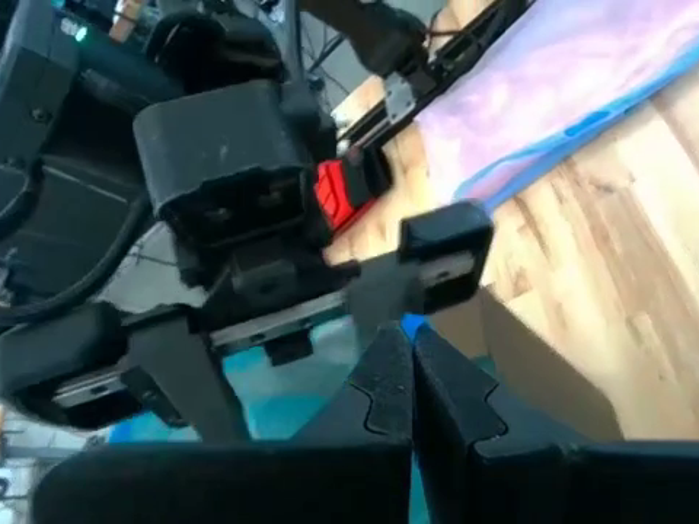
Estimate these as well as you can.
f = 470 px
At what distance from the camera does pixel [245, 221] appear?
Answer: roughly 17.2 cm
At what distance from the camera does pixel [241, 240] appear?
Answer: roughly 18.0 cm
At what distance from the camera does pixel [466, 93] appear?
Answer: roughly 65.3 cm
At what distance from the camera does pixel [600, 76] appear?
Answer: roughly 49.9 cm
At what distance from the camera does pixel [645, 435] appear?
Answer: roughly 37.6 cm
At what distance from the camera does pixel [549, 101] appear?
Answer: roughly 54.0 cm
